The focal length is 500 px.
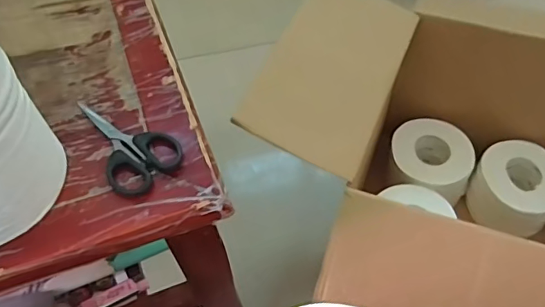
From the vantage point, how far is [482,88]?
0.76m

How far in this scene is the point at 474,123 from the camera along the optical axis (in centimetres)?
81.3

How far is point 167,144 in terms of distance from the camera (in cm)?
44.2

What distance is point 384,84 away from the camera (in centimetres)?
62.6

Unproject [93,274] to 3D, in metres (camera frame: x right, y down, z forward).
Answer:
(-0.219, 0.148, 0.604)

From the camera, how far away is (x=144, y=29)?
1.772 ft

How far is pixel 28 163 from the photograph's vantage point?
37.9 centimetres

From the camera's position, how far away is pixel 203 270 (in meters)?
0.53

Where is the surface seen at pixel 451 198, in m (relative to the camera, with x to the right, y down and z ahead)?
(0.294, 0.074, 0.812)

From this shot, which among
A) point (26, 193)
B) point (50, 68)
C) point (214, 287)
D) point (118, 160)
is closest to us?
point (26, 193)

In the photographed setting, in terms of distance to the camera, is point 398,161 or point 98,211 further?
point 398,161

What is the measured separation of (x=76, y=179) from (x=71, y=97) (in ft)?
0.32

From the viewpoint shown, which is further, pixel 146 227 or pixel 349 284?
pixel 349 284

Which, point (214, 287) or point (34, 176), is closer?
point (34, 176)

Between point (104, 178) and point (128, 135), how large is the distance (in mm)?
46

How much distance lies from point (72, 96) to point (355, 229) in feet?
1.05

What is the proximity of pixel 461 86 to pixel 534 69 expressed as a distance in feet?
0.34

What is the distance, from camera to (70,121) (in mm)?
472

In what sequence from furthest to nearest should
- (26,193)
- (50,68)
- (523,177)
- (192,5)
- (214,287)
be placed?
1. (192,5)
2. (523,177)
3. (214,287)
4. (50,68)
5. (26,193)

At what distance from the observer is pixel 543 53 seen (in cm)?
68.2

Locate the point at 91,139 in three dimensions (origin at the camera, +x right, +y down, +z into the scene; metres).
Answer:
(-0.167, -0.013, 0.457)

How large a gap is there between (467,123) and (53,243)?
66.4 centimetres

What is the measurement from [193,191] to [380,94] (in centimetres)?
30.1
